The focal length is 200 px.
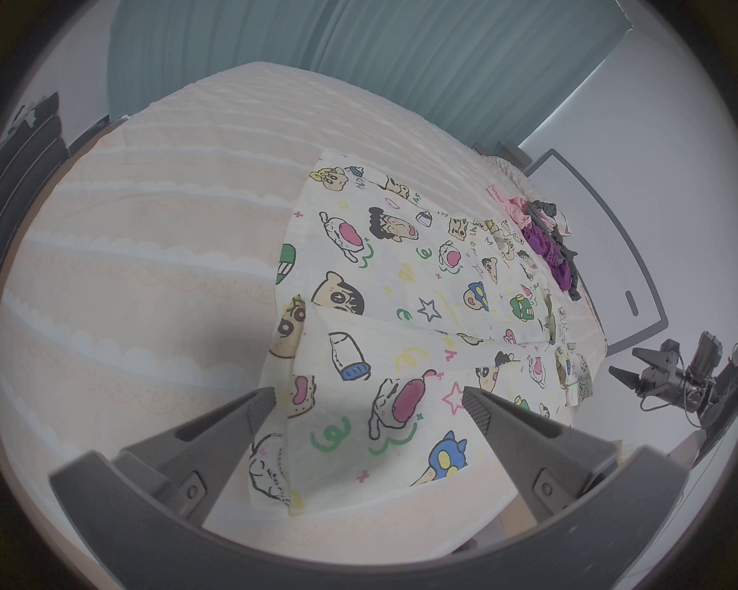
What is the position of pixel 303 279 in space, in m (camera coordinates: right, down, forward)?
(-0.047, -0.011, 0.142)

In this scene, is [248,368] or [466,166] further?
[466,166]

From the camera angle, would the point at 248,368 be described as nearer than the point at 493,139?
Yes

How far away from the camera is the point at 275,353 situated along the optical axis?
0.336ft

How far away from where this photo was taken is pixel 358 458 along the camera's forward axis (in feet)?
0.294

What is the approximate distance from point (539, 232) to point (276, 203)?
0.785 meters

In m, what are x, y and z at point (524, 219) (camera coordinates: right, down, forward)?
(0.506, -0.243, 0.519)

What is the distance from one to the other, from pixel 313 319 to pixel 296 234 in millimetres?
82

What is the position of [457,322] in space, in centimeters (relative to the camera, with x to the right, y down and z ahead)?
(9.0, 2.8, 19.0)

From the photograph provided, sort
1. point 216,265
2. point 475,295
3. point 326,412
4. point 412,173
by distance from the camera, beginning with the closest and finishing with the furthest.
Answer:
1. point 326,412
2. point 216,265
3. point 475,295
4. point 412,173

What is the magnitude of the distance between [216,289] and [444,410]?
0.182 m

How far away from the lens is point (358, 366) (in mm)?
117

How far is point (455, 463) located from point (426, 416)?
0.165 feet

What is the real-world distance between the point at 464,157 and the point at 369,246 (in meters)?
0.855

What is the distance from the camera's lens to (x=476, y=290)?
230 millimetres

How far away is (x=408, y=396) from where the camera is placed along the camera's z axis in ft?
0.397

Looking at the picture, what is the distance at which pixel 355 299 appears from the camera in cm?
15.2

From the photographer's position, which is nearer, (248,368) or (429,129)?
(248,368)

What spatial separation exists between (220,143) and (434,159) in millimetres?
483

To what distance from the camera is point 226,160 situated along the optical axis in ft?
0.550

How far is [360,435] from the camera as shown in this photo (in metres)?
0.096

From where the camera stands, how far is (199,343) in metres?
0.097

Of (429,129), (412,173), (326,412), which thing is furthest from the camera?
(429,129)
